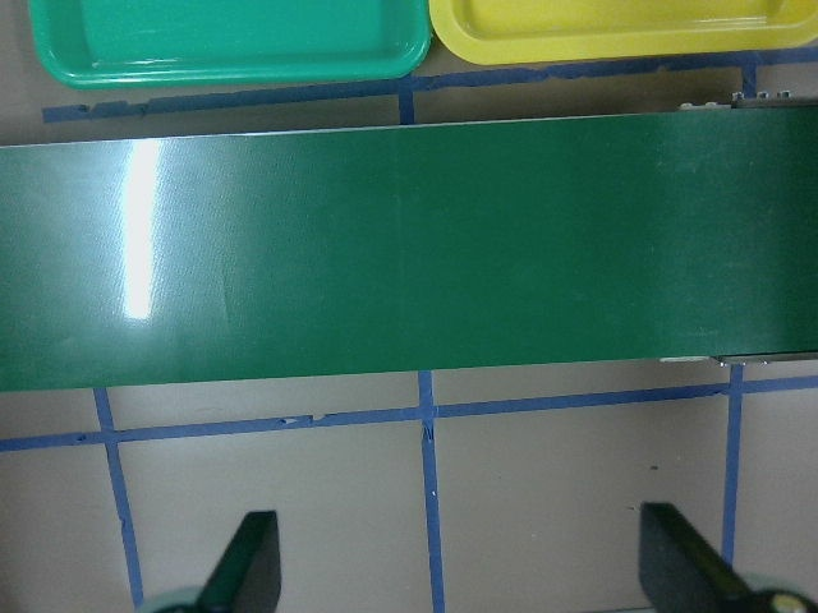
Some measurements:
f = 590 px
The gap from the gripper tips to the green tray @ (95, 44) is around 39.9 cm.
